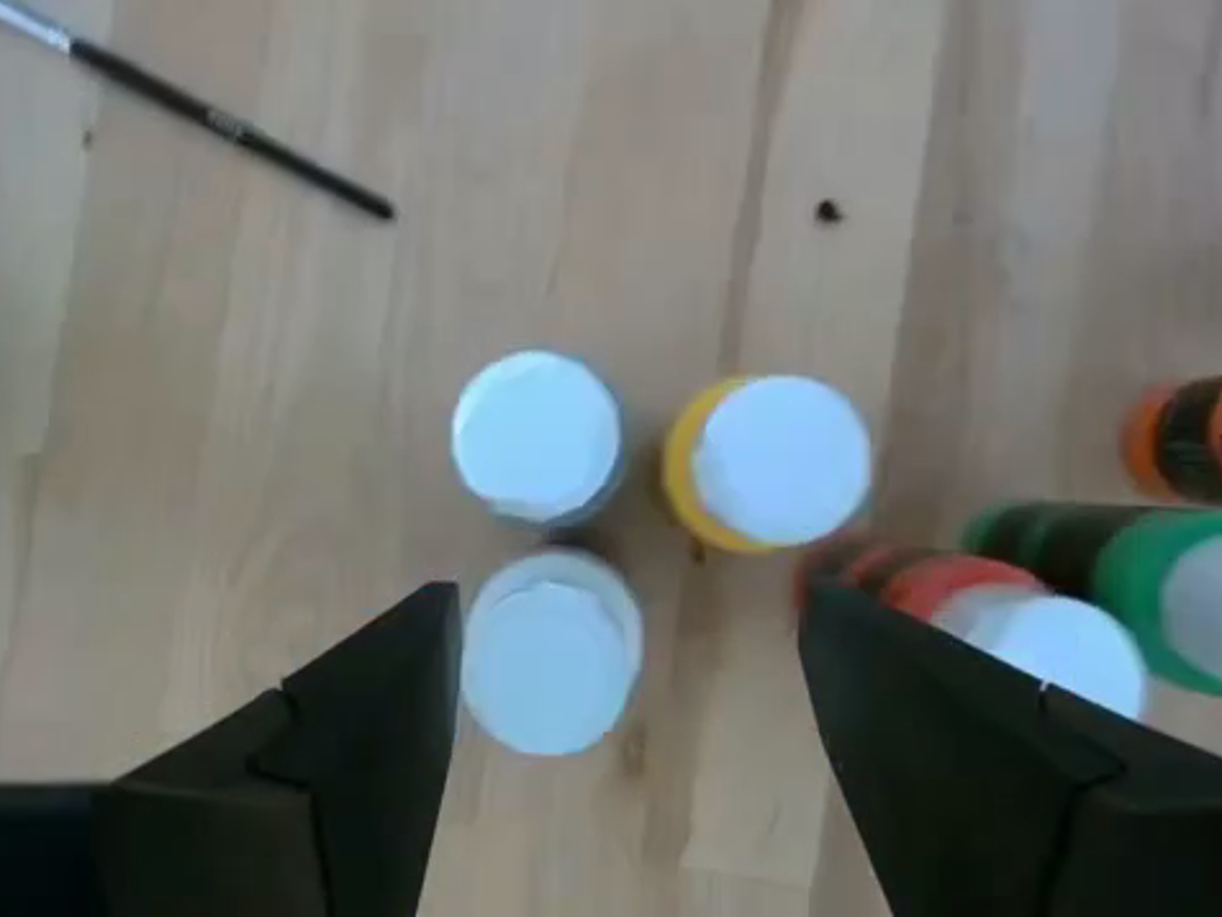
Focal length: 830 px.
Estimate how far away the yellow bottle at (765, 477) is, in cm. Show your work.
Actual span ≈ 2.8 cm
Opposite edges: (759, 375), (771, 552)
Span in the image = √((771 - 759)² + (552 - 375)²) = 177 px
Depth = focal length × actual span / span in the image = 830 × 2.8 / 177 = 13.1 cm
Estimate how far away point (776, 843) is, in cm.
22.7
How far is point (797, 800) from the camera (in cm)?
22.6
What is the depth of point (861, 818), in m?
0.090
